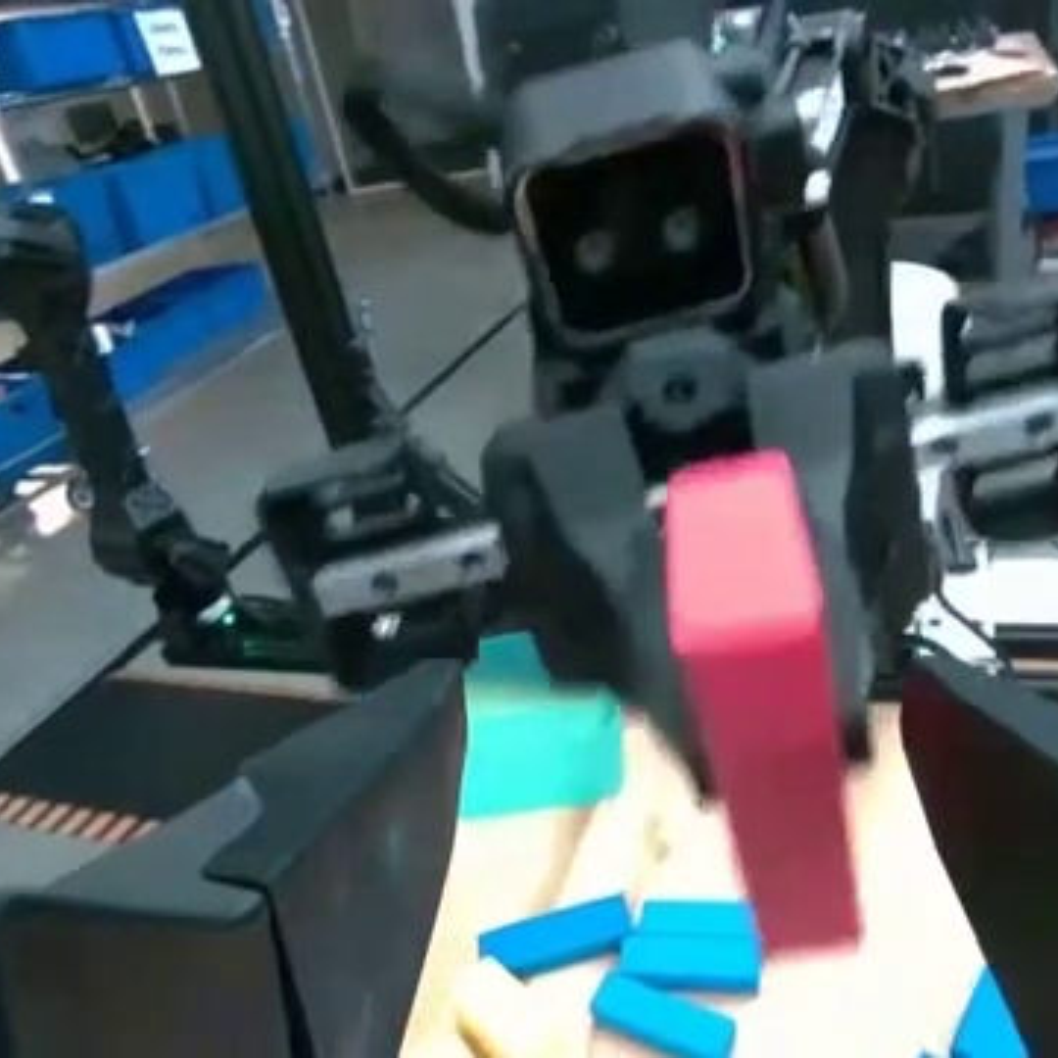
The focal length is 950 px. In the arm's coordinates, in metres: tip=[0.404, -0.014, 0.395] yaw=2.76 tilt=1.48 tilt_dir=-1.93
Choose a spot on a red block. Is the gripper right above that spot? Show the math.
Red block: pixel (768, 683)
Spot straight below the gripper: (691, 696)
Offset right in the image ≈ 0.009 m
Offset up in the image ≈ -0.006 m
Image right, in the arm's axes = (cos(yaw), sin(yaw)) = (cos(2.76), sin(2.76)) = (-0.928, 0.372)
Image up, in the arm's axes = (-sin(yaw), cos(yaw)) = (-0.372, -0.928)
Move = offset right × image right + offset up × image up = 0.009 × (-0.928, 0.372) + (-0.006) × (-0.372, -0.928) = (-0.006, 0.009) m
Goal = tip + move = (0.404, -0.014) + (-0.006, 0.009) = (0.398, -0.005) m
Distance to move = √((-0.006)² + 0.009²) = 0.011 m
Lined up (within 0.02 m)? 0.011 < 0.02, so yes
